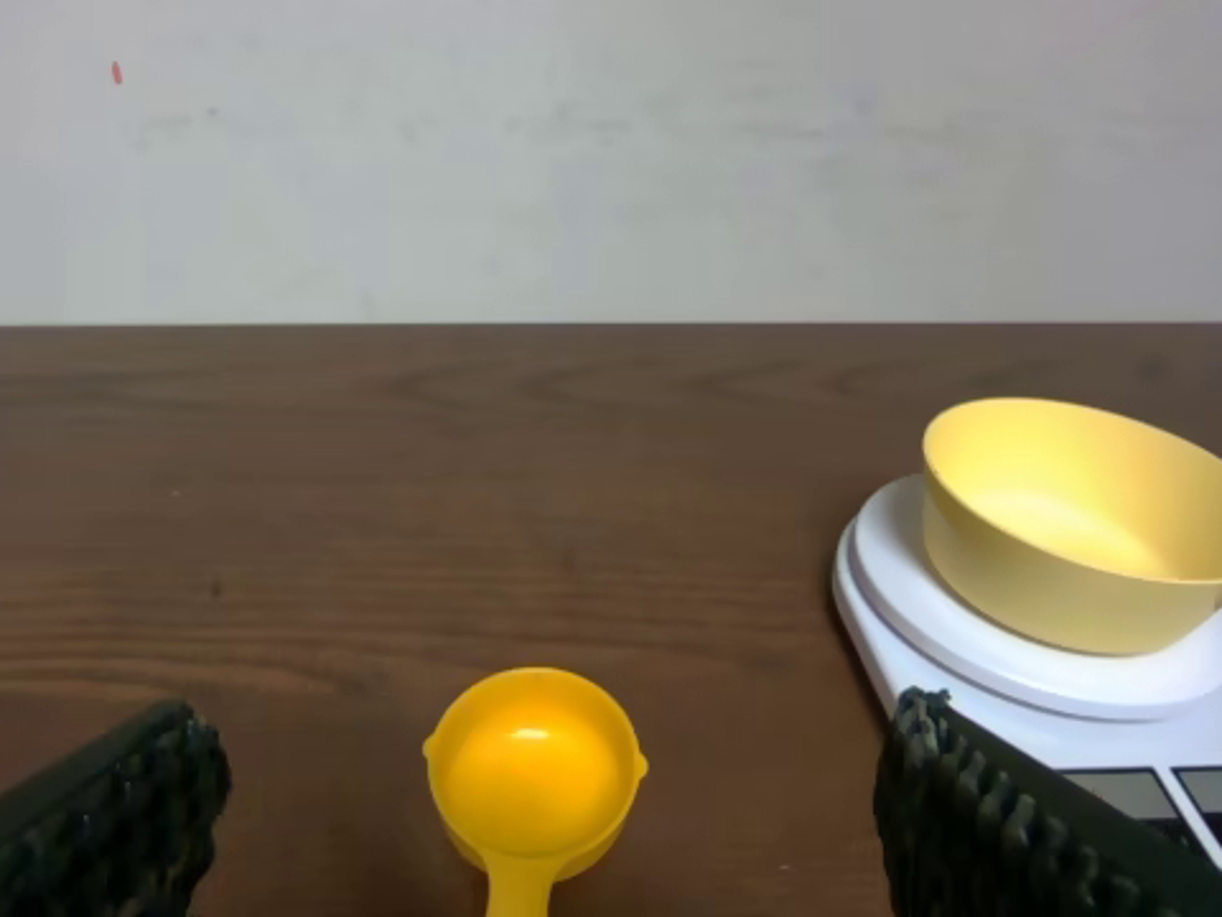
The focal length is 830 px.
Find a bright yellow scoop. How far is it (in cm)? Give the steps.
Position in the image: (538, 765)
Edges: (493, 675), (581, 870)
Apparent size = √((581 - 493)² + (870 - 675)²) = 214 px
True size ≈ 6.6 cm
Distance from the camera = focal length · true size / apparent size = 830 · 6.6 / 214 = 25.6 cm
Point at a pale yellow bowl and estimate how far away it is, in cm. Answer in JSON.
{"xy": [1103, 533], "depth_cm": 33.9}
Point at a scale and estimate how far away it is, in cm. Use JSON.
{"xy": [1177, 727], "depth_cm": 27.9}
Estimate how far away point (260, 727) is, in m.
0.292
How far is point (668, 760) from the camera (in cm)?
28.8
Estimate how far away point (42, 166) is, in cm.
51.9
